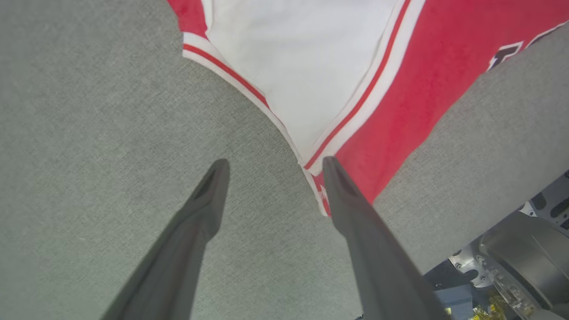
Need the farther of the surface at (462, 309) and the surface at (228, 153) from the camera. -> Between the surface at (462, 309) and the surface at (228, 153), the greater distance from the camera belongs to the surface at (462, 309).
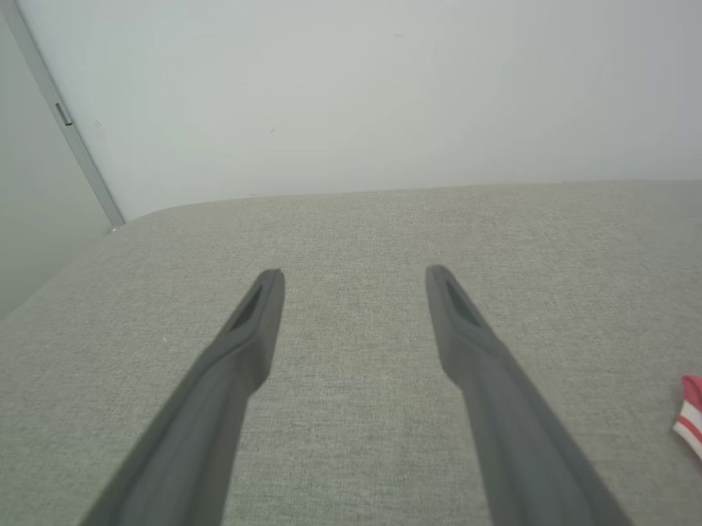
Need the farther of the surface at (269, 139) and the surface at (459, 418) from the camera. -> Between the surface at (269, 139) and the surface at (459, 418), the greater distance from the camera belongs to the surface at (269, 139).
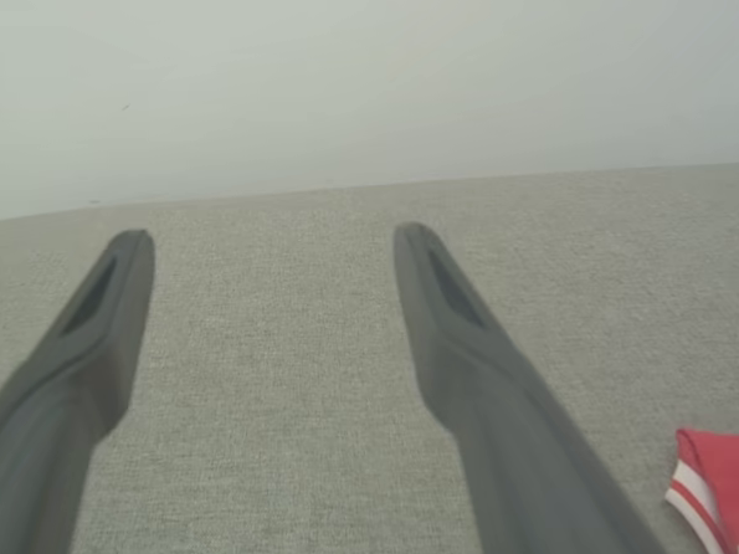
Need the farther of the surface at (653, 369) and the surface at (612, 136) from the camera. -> Between the surface at (653, 369) and the surface at (612, 136), the greater distance from the camera belongs to the surface at (612, 136).
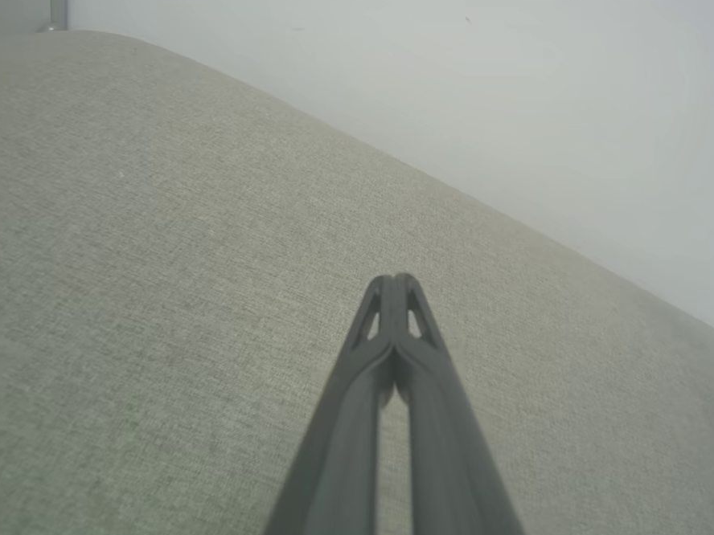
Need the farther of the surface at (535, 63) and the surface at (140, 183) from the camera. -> Between the surface at (535, 63) and the surface at (140, 183), the greater distance from the camera belongs to the surface at (535, 63).
